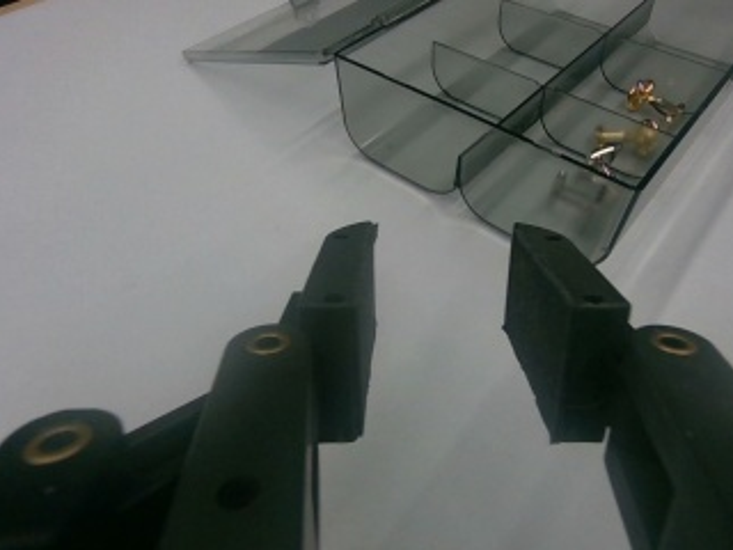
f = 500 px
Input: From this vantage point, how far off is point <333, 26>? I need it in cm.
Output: Around 30.0 cm.
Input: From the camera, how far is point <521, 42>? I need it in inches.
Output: Point <521, 42> sits about 10.2 in away.
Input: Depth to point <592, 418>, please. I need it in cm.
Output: Depth: 8.0 cm.
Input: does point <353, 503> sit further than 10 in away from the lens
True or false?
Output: False.
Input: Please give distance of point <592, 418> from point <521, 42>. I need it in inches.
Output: I'd say 9.4 in.
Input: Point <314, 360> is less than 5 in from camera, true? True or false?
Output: True.
